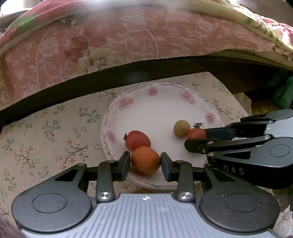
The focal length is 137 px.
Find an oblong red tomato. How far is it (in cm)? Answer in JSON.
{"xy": [137, 140], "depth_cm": 17.7}
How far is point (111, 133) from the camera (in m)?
0.192
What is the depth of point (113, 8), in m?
0.180
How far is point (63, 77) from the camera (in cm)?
21.6
